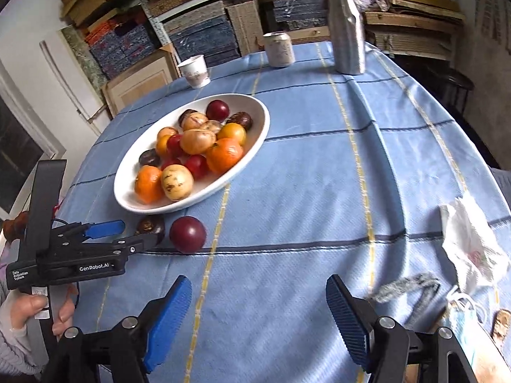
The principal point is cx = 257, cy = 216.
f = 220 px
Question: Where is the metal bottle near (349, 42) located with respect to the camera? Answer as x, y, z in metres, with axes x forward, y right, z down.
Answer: [0.300, 0.173, -0.346]

